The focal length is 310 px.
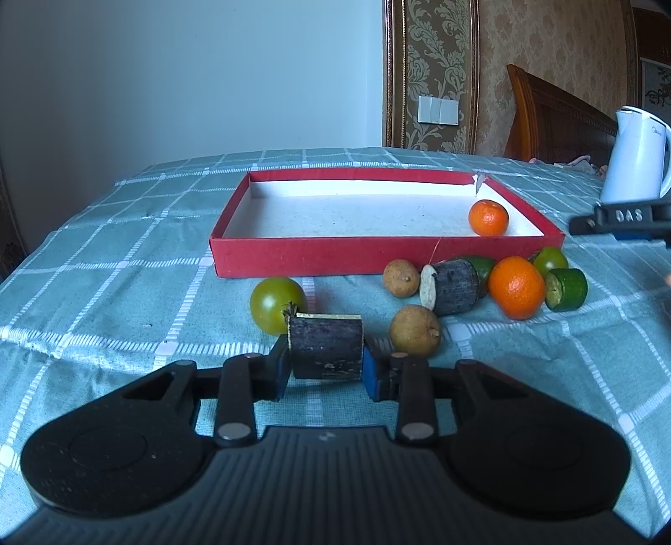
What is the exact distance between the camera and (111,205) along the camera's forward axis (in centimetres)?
41.2

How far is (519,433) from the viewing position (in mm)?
52

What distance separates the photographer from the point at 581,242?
0.298 meters

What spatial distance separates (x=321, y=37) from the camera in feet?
2.421

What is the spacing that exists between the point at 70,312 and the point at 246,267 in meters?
0.157

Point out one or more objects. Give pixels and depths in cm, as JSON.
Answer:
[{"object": "red box", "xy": [378, 256], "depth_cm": 22.5}]

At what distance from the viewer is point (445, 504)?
3.9 centimetres

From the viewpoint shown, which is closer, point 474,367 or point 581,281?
point 474,367

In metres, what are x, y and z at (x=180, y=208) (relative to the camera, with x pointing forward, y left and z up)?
(0.363, 0.185, 0.072)

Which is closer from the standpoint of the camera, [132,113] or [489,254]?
[489,254]

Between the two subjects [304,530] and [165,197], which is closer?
[304,530]

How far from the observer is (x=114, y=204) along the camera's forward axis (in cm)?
41.2

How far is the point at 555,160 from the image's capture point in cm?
110.7

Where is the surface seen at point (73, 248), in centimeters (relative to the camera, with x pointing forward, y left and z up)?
(28.6, 30.6, 2.0)

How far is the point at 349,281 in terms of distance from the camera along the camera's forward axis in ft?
0.759

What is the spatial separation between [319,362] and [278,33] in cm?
90.7

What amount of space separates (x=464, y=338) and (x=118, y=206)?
0.486 metres

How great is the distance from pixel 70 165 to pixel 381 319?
38.21 inches
